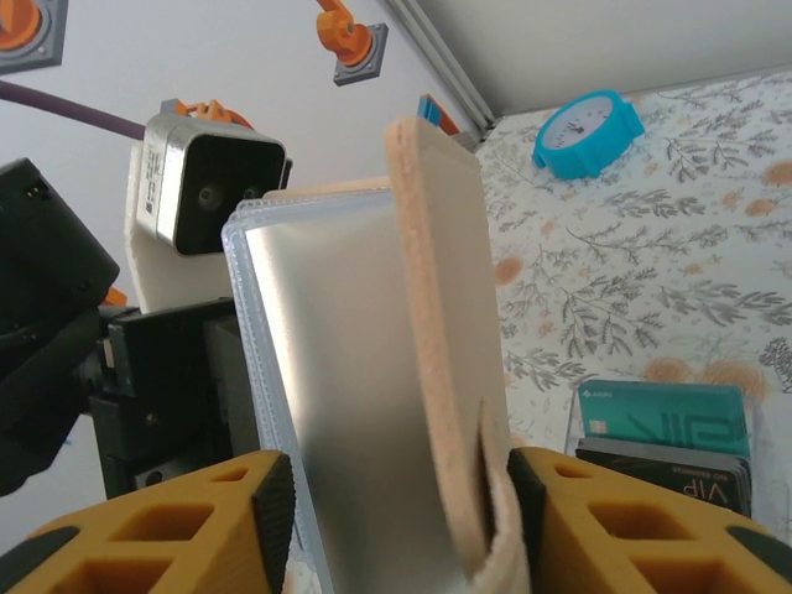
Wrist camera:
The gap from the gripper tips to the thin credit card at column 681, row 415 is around 24.3 cm.
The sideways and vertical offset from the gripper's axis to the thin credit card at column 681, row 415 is 16.0 cm to the right and 11.0 cm down.
